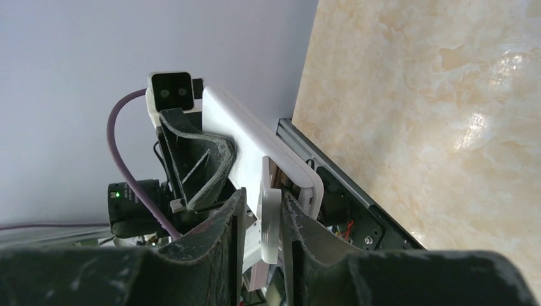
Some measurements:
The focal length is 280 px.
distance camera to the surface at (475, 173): 32.3 centimetres
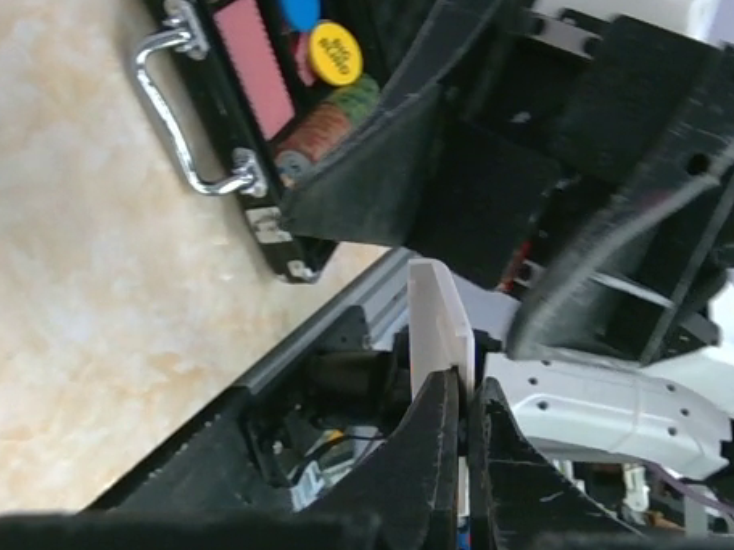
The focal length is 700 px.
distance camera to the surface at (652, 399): 48.5 centimetres
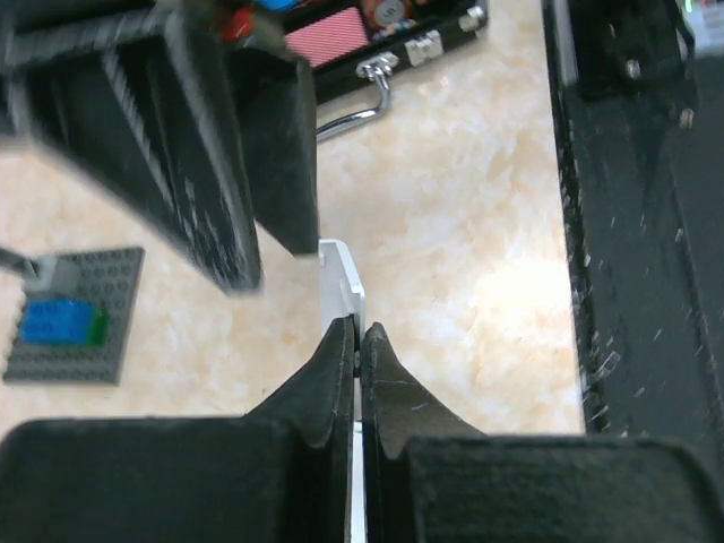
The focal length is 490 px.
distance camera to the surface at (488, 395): 32.8 centimetres
